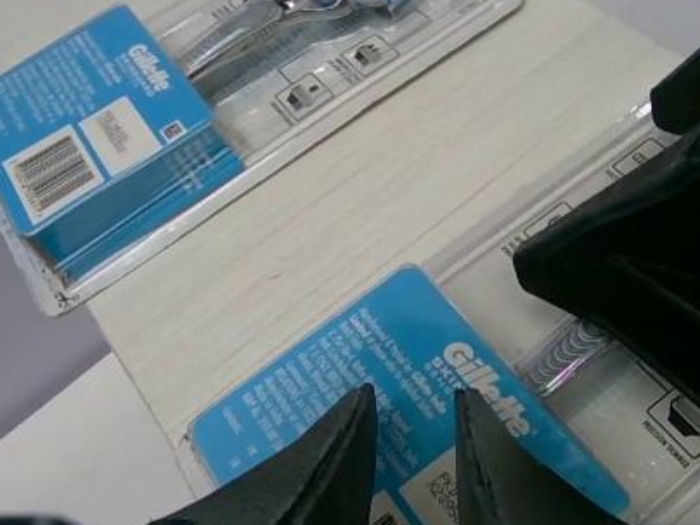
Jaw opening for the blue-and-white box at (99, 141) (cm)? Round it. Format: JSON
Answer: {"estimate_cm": 7}
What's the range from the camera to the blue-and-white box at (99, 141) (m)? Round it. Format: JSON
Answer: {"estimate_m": 0.22}
